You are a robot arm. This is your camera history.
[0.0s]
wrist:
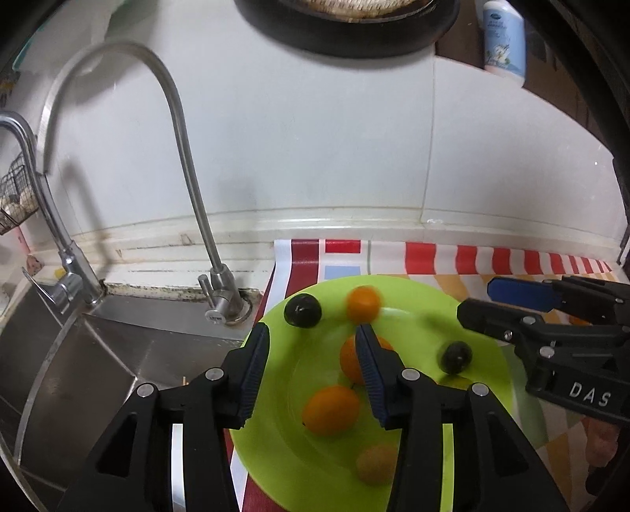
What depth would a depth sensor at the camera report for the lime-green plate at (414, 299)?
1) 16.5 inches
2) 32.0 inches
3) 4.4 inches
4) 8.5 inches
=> 4)
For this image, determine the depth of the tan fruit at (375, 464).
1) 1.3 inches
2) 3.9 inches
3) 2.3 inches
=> 2)
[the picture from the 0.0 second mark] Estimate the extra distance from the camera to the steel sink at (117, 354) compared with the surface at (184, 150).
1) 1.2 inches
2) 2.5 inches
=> 2)
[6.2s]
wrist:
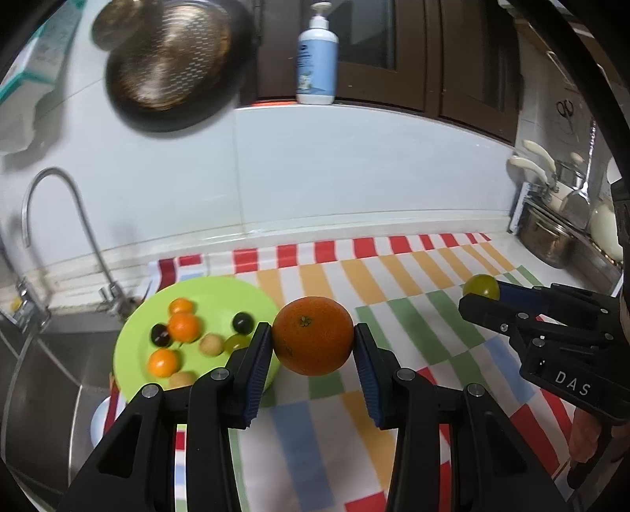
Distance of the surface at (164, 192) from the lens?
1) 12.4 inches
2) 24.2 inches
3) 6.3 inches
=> 1)
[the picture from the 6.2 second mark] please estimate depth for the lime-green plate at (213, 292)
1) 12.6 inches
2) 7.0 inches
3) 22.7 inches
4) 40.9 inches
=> 1)
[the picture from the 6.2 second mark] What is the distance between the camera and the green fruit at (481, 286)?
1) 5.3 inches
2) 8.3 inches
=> 1)
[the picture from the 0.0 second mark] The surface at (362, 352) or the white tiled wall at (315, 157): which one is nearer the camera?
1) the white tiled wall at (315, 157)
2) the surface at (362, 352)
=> 2)
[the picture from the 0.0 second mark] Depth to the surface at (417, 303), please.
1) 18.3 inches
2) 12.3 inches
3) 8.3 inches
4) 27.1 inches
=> 3)
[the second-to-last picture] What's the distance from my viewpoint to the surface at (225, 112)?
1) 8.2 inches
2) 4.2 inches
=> 1)
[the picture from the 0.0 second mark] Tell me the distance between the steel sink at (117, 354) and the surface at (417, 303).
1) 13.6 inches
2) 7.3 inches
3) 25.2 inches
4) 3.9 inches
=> 1)
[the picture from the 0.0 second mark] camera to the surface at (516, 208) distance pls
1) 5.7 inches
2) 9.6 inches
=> 2)
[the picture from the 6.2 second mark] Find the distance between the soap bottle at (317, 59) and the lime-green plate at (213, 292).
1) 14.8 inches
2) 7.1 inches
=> 1)
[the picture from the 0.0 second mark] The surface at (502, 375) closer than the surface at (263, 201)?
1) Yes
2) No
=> 1)
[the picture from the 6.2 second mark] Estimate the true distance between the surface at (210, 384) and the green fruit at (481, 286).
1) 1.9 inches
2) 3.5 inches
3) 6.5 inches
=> 3)
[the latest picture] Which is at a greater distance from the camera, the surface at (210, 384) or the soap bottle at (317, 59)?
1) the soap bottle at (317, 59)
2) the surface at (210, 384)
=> 1)
